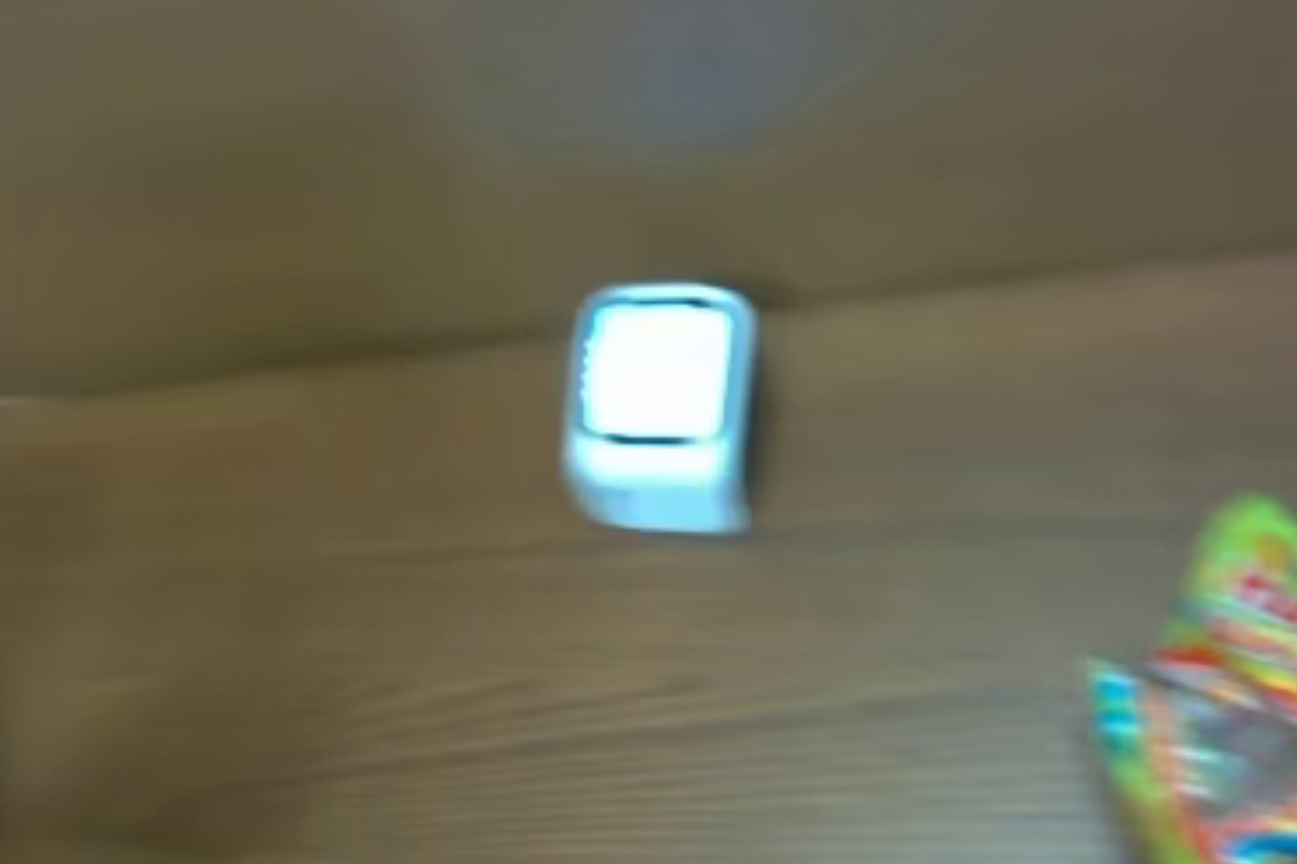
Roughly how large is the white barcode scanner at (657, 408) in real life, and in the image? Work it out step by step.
Real size ≈ 14.1 cm
Opposite edges: (653, 528), (663, 284)
Size in the image = √((663 - 653)² + (528 - 284)²) = 244 px
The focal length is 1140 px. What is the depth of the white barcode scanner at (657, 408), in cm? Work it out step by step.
Depth = focal length × real size / size in the image = 1140 × 14.1 / 244 = 65.9 cm
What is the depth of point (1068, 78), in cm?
54.8
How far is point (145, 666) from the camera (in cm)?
80.8
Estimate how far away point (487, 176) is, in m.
0.684
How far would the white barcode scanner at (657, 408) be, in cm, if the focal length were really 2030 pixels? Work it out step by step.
Depth = focal length × real size / size in the image = 2030 × 14.1 / 244 = 117.3 cm
